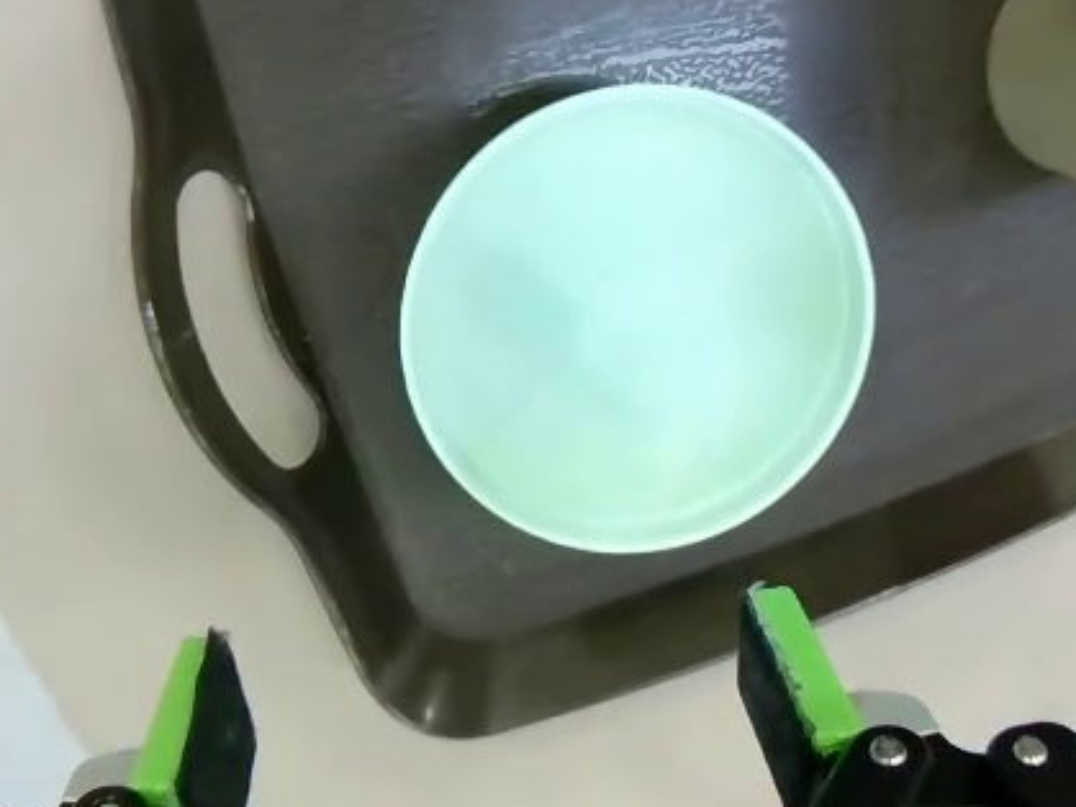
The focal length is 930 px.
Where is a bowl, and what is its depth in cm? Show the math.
Position in the image: (635, 314)
Opposite edges: (399, 318), (874, 318)
Span in the image = 874 - 399 = 475 px
True span ~ 11.5 cm
Depth = focal length * true span / span in the image = 930 * 11.5 / 475 = 22.5 cm
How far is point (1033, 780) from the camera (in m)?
0.091
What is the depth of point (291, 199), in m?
0.248
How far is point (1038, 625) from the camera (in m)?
0.336
